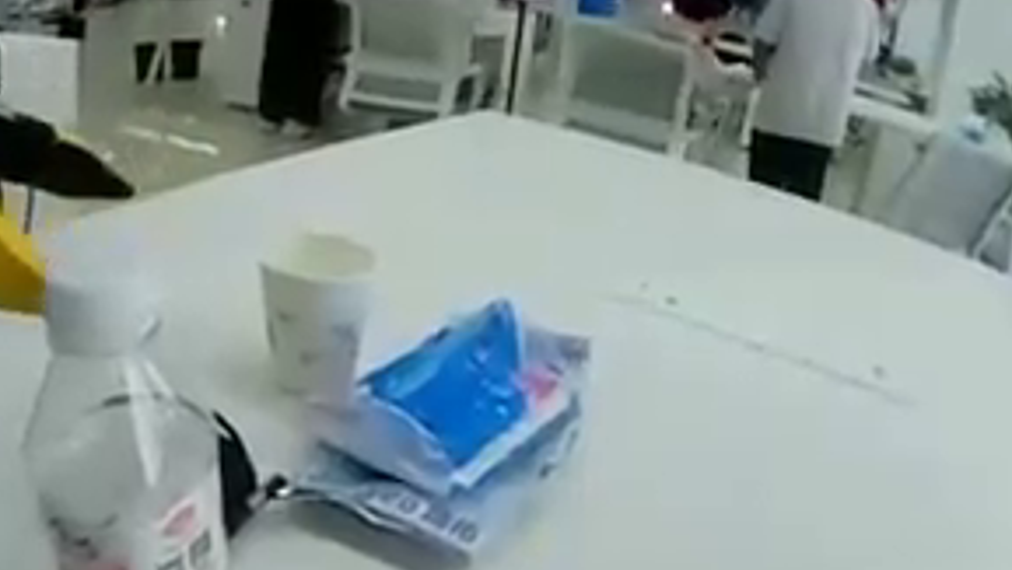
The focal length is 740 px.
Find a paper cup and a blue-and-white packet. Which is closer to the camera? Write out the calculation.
Paper cup: pixel (320, 319), depth ≈ 42.2 cm
Blue-and-white packet: pixel (456, 410), depth ≈ 38.4 cm
Depths: 38.4 < 42.2
Closer to the camera: blue-and-white packet
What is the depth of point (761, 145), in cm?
257.3
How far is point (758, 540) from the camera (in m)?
0.37
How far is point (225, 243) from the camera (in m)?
0.64
